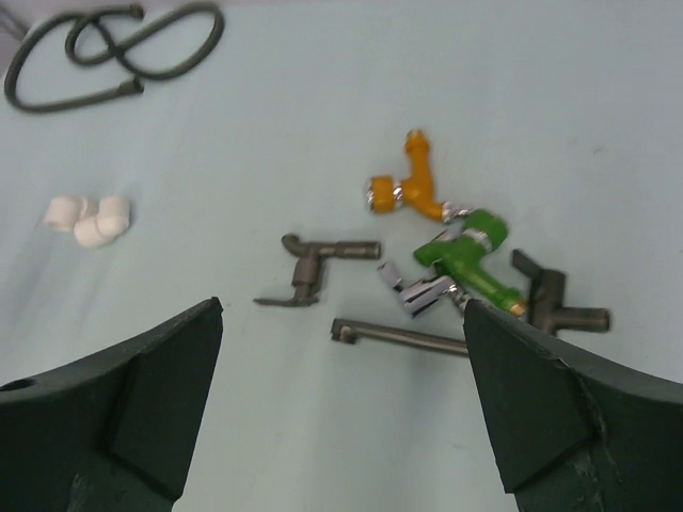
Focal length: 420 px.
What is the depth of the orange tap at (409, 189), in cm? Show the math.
Real size ≈ 6.7 cm
Endpoints: (374, 211), (431, 177)
Size in the image = √((431 - 374)² + (211 - 177)²) = 66 px
Depth = focal length · real size / size in the image = 420 · 6.7 / 66 = 42.6 cm
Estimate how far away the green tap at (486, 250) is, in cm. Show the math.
Real size ≈ 6.7 cm
Endpoints: (467, 286), (503, 221)
Size in the image = √((503 - 467)² + (286 - 221)²) = 74 px
Depth = focal length · real size / size in the image = 420 · 6.7 / 74 = 38.0 cm
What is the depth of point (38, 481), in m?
0.064
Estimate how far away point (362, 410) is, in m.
0.376
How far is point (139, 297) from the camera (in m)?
0.480
